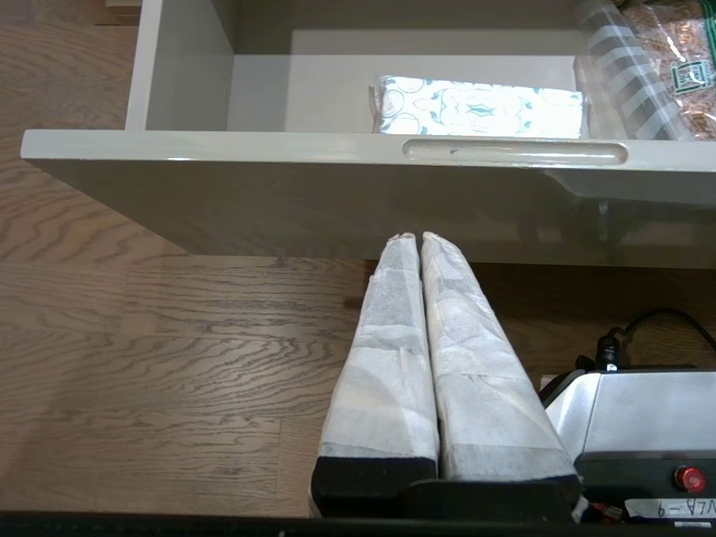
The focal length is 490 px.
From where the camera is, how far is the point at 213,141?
0.282 metres

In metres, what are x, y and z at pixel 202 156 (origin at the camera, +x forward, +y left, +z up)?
(0.280, 0.087, 0.064)

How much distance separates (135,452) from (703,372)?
858 millimetres

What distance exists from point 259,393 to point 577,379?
0.516 m

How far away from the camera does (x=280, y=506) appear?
0.791 metres

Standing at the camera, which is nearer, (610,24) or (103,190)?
(103,190)

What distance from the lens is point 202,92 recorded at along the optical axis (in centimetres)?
44.6

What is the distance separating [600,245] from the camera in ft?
1.266

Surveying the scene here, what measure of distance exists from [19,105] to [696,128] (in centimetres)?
117.4

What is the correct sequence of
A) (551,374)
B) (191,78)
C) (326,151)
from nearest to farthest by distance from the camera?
(326,151) → (191,78) → (551,374)

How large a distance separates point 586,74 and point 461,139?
30.9 centimetres

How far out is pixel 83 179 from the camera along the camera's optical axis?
315mm

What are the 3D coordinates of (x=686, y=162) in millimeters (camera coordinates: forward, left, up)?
(260, -182, 58)

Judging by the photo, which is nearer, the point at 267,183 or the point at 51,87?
the point at 267,183

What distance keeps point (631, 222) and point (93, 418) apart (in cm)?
88.2

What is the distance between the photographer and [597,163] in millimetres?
263

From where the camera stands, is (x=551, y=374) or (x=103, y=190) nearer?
(x=103, y=190)

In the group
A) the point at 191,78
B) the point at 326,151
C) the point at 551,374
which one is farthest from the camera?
the point at 551,374

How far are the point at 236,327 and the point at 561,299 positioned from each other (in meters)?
0.572

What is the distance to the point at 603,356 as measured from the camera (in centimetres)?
61.0

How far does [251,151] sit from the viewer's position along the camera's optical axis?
0.278 meters

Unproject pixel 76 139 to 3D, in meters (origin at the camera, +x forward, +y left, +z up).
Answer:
(0.289, 0.163, 0.075)

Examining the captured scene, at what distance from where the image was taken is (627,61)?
1.460 feet
